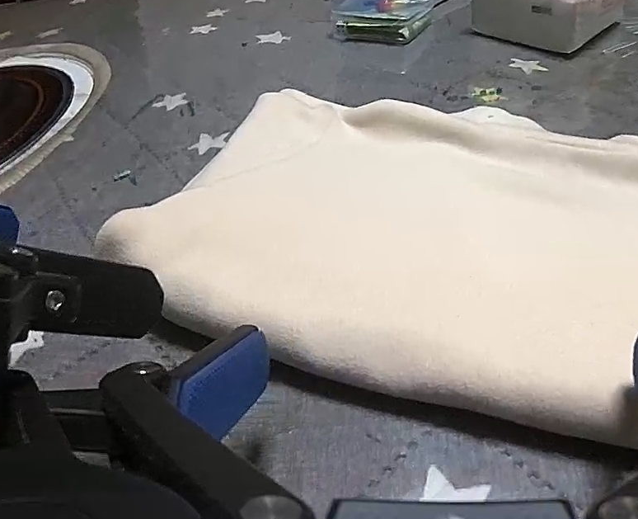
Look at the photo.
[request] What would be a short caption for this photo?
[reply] Robot gripper beside folded cream fabric
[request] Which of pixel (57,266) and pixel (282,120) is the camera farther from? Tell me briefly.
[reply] Pixel (282,120) is further away.
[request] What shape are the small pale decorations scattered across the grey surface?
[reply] Stars
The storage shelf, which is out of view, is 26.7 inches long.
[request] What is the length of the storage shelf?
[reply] 26.7 inches
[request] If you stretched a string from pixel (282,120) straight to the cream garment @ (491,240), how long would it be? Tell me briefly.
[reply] Estimated: 12.4 centimetres.
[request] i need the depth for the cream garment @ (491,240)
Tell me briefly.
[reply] I'd say 20.9 centimetres.
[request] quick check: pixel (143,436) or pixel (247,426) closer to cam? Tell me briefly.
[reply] Pixel (143,436), I think.
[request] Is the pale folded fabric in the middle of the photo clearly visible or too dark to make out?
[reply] It is well lit and clearly visible.
